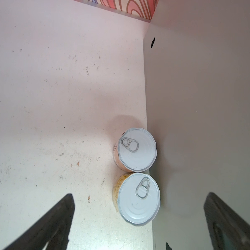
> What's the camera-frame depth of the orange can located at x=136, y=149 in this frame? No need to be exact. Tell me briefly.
253 mm.
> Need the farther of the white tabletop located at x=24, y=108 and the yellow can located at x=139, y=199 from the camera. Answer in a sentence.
That's the white tabletop.
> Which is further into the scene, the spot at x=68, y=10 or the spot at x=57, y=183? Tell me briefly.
The spot at x=68, y=10, by depth.
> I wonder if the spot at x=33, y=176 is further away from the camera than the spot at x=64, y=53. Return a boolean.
False
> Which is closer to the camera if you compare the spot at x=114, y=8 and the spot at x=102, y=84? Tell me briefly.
Going with the spot at x=102, y=84.
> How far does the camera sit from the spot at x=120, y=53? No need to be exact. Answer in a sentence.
The camera is 381 mm from the spot at x=120, y=53.
